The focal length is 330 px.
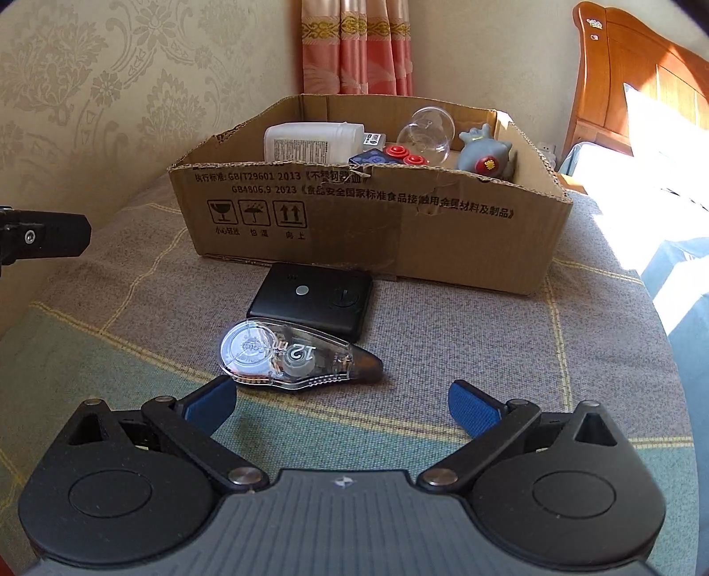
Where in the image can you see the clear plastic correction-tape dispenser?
(297,357)

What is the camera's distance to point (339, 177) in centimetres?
16.9

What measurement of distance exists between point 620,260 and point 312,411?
0.301 m

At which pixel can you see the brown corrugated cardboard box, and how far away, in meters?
[377,222], 0.183 meters

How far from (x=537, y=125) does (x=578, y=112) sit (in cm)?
24.8

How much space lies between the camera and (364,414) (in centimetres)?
15.2

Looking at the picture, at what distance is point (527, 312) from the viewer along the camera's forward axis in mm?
191

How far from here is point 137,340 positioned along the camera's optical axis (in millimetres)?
187

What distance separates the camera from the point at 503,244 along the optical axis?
0.172m

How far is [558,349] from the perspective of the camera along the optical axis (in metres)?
0.170

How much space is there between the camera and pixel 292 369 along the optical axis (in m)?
0.159

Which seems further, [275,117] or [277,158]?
[275,117]

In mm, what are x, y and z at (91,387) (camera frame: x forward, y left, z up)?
(161, 161, -54)

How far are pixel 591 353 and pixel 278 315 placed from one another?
19.8 centimetres

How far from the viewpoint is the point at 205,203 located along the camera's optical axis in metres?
0.198

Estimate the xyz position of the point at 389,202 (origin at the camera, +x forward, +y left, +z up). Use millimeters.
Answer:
(172, -25, 55)

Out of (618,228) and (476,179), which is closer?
(476,179)

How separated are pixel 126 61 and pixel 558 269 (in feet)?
1.670
